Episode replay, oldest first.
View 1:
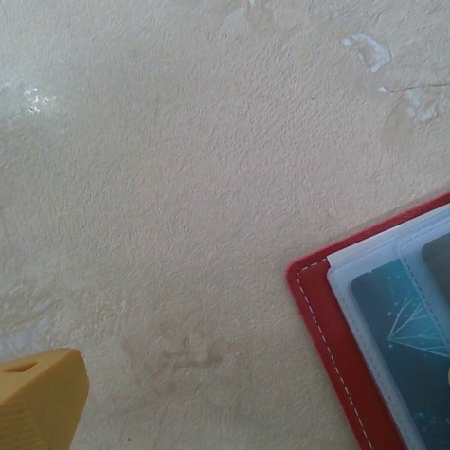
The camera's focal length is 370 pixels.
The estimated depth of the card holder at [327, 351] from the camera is 0.105 m.
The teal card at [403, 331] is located 0.037 m from the end effector's fingertips.
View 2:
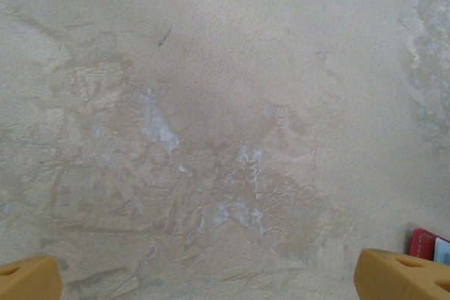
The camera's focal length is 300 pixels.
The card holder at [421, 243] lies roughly 0.164 m from the fingertips.
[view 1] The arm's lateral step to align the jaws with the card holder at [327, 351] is 0.018 m to the right.
